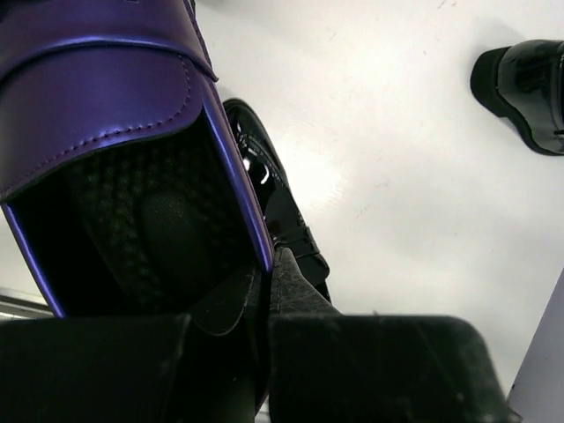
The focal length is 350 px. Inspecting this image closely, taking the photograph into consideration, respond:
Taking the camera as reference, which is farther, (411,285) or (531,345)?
(531,345)

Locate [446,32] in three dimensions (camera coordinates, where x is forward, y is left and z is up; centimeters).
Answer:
(44.8, -21.2, 24.2)

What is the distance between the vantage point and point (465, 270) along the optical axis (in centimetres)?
53.1

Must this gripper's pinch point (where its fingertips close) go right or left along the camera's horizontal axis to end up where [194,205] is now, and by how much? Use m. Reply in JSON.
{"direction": "left", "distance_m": 0.036}

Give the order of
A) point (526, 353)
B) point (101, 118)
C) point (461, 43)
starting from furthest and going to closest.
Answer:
point (526, 353), point (461, 43), point (101, 118)

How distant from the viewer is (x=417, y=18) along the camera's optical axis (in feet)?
1.403

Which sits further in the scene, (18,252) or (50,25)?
(18,252)

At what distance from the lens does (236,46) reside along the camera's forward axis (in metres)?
0.355

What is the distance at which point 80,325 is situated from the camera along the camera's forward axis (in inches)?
1.31

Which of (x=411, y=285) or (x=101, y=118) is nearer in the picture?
(x=101, y=118)

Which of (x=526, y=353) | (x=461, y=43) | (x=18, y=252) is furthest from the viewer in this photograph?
(x=526, y=353)

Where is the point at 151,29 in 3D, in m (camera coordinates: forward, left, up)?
(0.102, 0.040, 0.056)

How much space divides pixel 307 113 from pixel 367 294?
252 millimetres

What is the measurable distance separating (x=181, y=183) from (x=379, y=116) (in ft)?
1.102

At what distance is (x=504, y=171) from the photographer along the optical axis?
1.735 feet

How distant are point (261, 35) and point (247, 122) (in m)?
0.108

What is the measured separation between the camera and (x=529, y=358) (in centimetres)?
64.2

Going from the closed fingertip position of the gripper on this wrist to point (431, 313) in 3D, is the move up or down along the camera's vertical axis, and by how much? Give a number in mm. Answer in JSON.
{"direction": "down", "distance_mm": 130}

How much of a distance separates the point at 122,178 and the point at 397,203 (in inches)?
14.88

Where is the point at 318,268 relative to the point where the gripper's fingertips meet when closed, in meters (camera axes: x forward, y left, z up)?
(0.183, -0.039, -0.034)

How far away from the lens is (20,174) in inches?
3.65

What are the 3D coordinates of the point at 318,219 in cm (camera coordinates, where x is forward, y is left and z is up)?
(42.2, -4.2, -0.4)

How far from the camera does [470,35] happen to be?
0.462 m

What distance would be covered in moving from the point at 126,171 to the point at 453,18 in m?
0.478

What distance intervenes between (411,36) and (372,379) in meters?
0.491

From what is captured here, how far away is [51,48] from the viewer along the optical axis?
9.3 centimetres

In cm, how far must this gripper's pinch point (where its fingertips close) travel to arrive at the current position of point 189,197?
4.7
